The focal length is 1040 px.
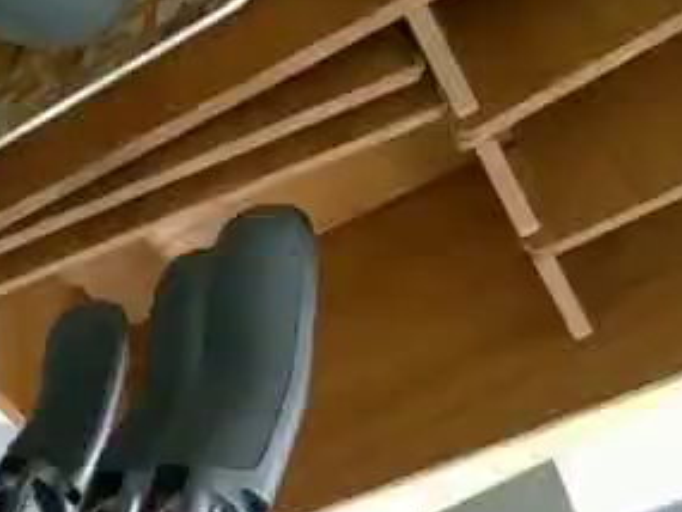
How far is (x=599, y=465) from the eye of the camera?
2793mm

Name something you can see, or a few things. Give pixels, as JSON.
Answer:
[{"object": "patterned card", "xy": [84, 56]}]

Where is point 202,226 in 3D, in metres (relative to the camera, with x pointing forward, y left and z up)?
(0.228, 0.031, 0.006)

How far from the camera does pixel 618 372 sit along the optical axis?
19.5 centimetres

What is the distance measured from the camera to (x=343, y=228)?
0.232 meters

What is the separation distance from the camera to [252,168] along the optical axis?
17.4 cm

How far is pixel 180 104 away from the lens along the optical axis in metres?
0.164

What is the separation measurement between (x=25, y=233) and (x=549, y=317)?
99 millimetres

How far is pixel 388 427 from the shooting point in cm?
20.7

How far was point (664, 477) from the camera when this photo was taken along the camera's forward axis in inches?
117.67

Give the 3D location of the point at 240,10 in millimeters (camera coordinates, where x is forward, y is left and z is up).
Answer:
(168, 17, 39)

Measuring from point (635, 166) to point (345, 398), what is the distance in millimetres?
70

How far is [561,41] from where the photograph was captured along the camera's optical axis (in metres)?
0.168
